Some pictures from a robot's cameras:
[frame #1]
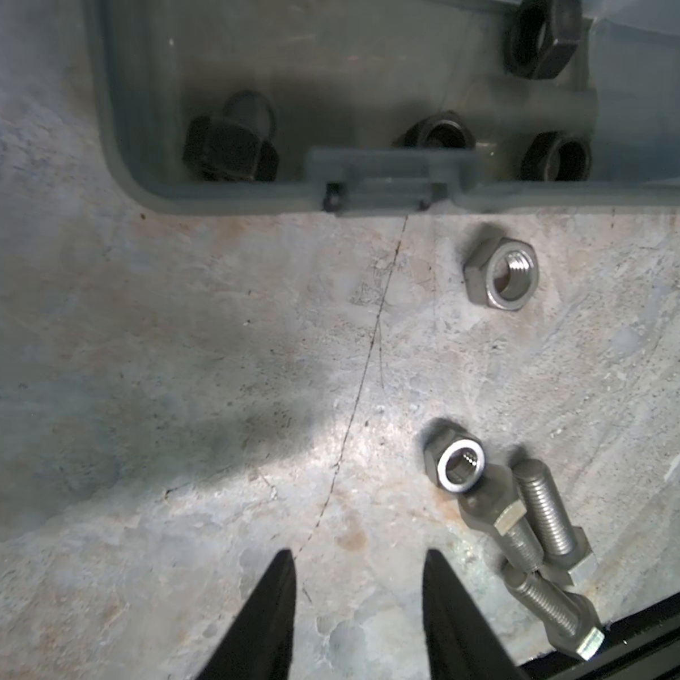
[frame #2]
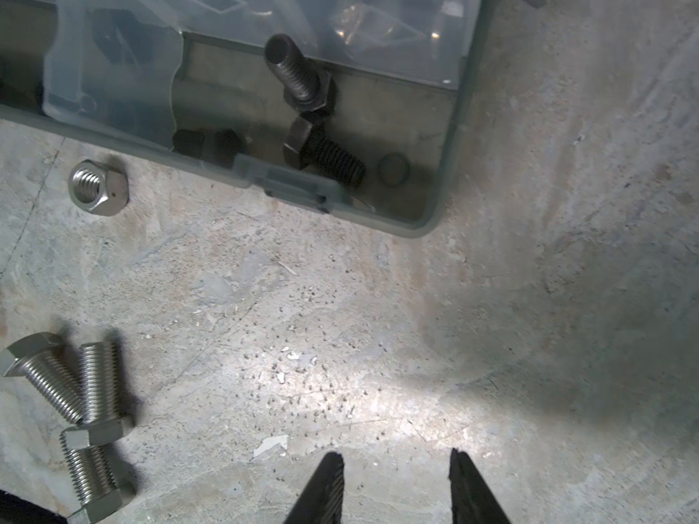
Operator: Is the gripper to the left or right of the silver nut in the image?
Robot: right
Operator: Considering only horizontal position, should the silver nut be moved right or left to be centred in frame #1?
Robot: left
